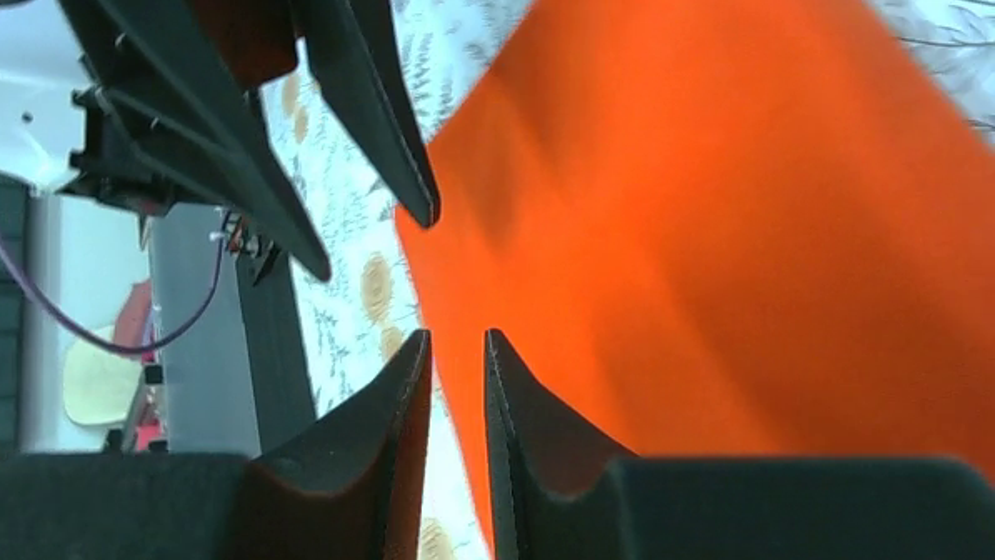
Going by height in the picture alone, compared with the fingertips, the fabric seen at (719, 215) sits higher.
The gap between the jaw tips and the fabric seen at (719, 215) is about 3 in.
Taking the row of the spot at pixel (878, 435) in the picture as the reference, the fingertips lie above it.
